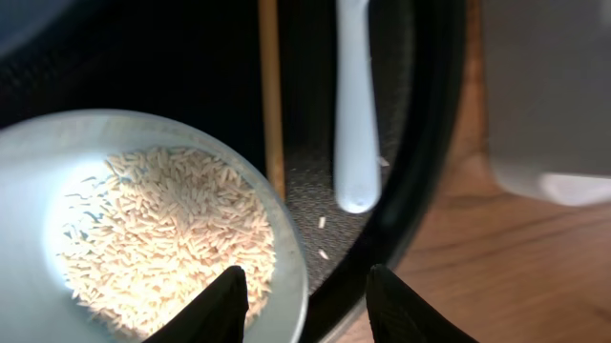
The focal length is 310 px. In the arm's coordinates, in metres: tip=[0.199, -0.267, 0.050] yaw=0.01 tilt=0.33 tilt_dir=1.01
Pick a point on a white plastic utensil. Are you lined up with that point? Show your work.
White plastic utensil: pixel (355, 168)
Where the gripper would land: (289, 234)
Offset right in the picture ≈ 0.031 m
Offset up in the picture ≈ 0.027 m
Picture right, in the arm's axes = (cos(yaw), sin(yaw)) = (cos(0.01), sin(0.01)) = (1.000, 0.010)
Picture up, in the arm's axes = (-sin(yaw), cos(yaw)) = (-0.010, 1.000)
Move = offset right * picture right + offset up * picture up = 0.031 * (1.000, 0.010) + 0.027 * (-0.010, 1.000) = (0.031, 0.027) m
Goal = tip + move = (0.199, -0.267) + (0.031, 0.027) = (0.230, -0.240) m
Length of the move = sqrt(0.031^2 + 0.027^2) = 0.041 m
Lined up (within 0.02 m)? 0.041 >= 0.02, so no
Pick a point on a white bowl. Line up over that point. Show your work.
White bowl: pixel (34, 290)
Where the gripper would land: (289, 234)
Offset right in the picture ≈ -0.103 m
Offset up in the picture ≈ -0.020 m
Picture right, in the arm's axes = (cos(yaw), sin(yaw)) = (cos(0.01), sin(0.01)) = (1.000, 0.010)
Picture up, in the arm's axes = (-sin(yaw), cos(yaw)) = (-0.010, 1.000)
Move = offset right * picture right + offset up * picture up = -0.103 * (1.000, 0.010) + (-0.020) * (-0.010, 1.000) = (-0.103, -0.021) m
Goal = tip + move = (0.199, -0.267) + (-0.103, -0.021) = (0.096, -0.288) m
Length of the move = sqrt((-0.103)^2 + (-0.021)^2) = 0.105 m
Lined up before moving (within 0.02 m)? 0.105 >= 0.02, so no
